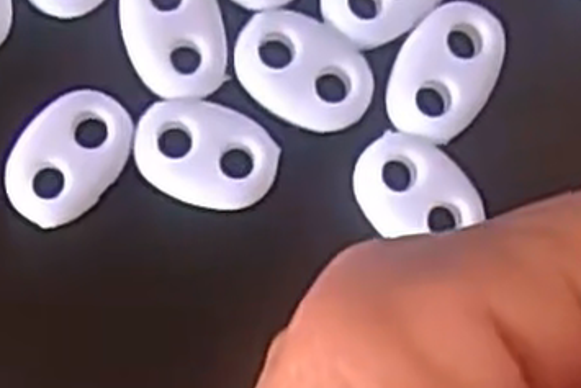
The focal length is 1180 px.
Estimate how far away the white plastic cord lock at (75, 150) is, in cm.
18.3
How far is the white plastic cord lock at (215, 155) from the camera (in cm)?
18.2
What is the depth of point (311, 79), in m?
0.180
